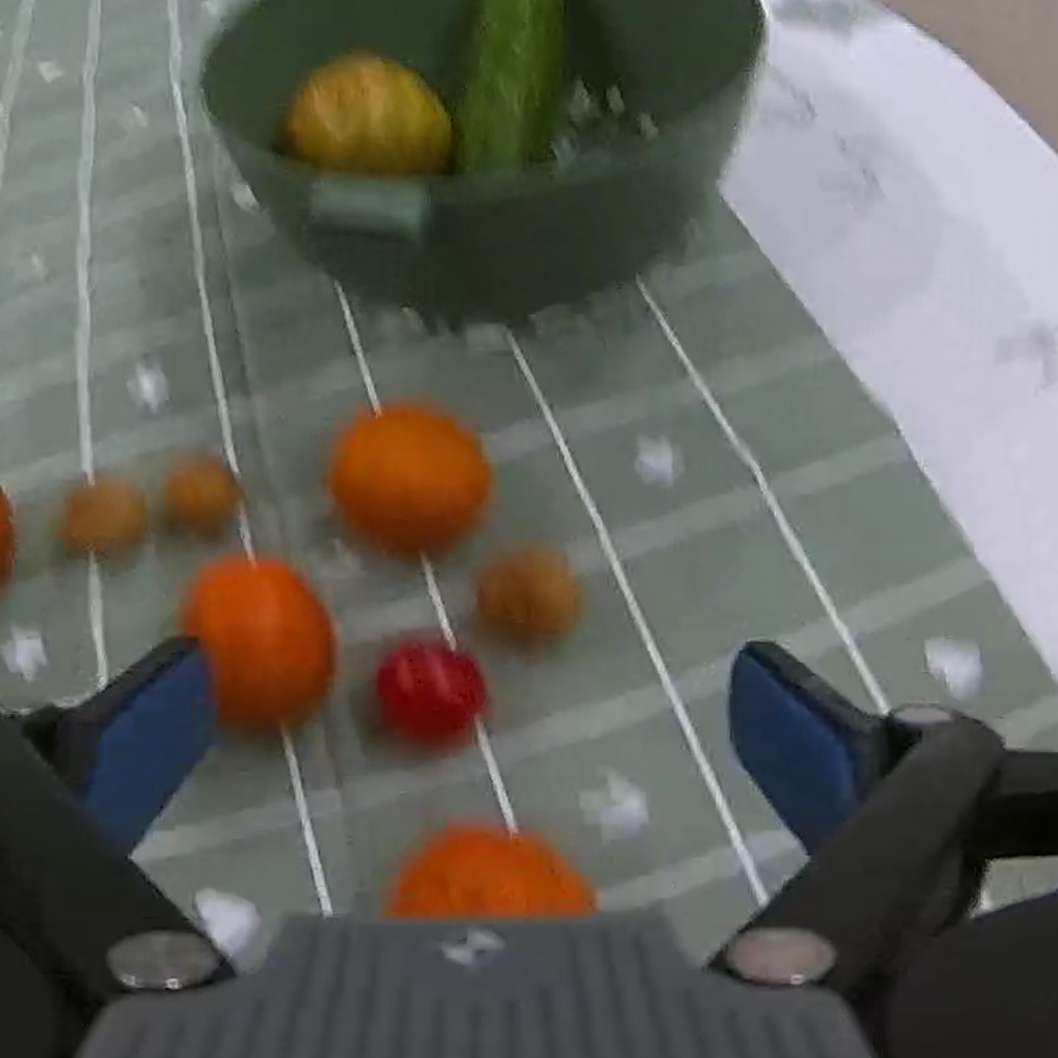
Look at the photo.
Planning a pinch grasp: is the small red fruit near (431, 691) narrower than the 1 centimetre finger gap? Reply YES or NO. NO.
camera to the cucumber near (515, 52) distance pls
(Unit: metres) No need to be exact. 0.37 metres.
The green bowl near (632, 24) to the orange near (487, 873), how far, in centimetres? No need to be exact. 32 centimetres.
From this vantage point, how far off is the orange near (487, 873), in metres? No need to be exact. 0.20 metres.
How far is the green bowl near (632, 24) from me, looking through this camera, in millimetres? 400 millimetres.
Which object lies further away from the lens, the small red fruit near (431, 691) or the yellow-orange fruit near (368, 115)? The yellow-orange fruit.
